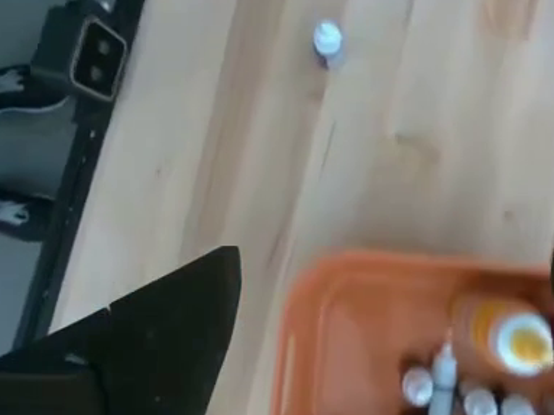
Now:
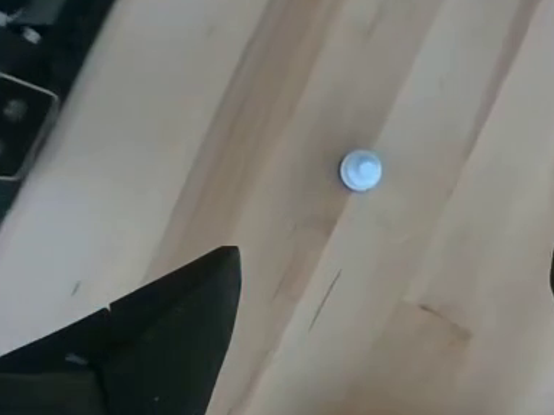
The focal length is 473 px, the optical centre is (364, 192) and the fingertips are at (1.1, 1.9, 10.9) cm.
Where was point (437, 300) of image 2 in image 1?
[410, 131]
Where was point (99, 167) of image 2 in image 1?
[160, 87]
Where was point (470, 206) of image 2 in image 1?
[418, 60]
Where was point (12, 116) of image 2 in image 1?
[103, 53]
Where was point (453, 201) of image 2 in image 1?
[405, 58]
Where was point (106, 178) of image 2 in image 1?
[166, 93]
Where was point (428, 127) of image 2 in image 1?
[376, 10]
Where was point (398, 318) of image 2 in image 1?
[383, 151]
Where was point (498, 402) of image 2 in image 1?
[474, 200]
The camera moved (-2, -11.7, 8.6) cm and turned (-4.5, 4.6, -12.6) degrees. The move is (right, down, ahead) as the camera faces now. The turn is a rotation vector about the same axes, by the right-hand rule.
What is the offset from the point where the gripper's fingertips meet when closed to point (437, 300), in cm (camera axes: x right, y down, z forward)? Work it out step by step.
Same point in image 1: (410, 131)
Lens distortion: small
With the camera's turn undone = (410, 131) rotated by (4.5, -4.6, 12.6) degrees = (389, 101)
Shift in y = 101 - 300 = -199 px
Pixels from centre = 101 - 192 = -91 px
Depth = (focal length · move down - pixels from centre · move ahead) / shift = (473 · (-11.7) - (-91) · 8.6) / (-199) = (-5534.1 - (-782.6)) / (-199) = -4751.5 / (-199) = 23.9 cm
Right of the camera = (x - centre x) · depth / focal length = (437 - 364) · 23.9 / 473 = 3.7 cm
Down from the camera = (y - centre y) · depth / focal length = (300 - 192) · 23.9 / 473 = 5.5 cm
From the fingertips = (right, down, depth) - fingertips = (3.7, 5.5, 23.9) - (1.1, 1.9, 10.9) = (2.6, 3.6, 13.0) cm
Between the fingers? no
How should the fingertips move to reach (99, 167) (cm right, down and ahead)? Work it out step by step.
Same point in image 1: (160, 87)
Lens distortion: small
With the camera's turn undone = (160, 87) rotated by (4.5, -4.6, 12.6) degrees = (142, -7)
Shift in y = -7 - 167 = -174 px
Pixels from centre = -7 - 192 = -199 px
Depth = (focal length · move down - pixels from centre · move ahead) / shift = (473 · (-11.7) - (-199) · 8.6) / (-174) = (-5534.1 - (-1711.4)) / (-174) = -3822.7 / (-174) = 22.0 cm
Right of the camera = (x - centre x) · depth / focal length = (99 - 364) · 22.0 / 473 = -12.3 cm
Down from the camera = (y - centre y) · depth / focal length = (167 - 192) · 22.0 / 473 = -1.2 cm
From the fingertips = (right, down, depth) - fingertips = (-12.3, -1.2, 22.0) - (1.1, 1.9, 10.9) = (-13.4, -3.1, 11.1) cm
Between the fingers? no
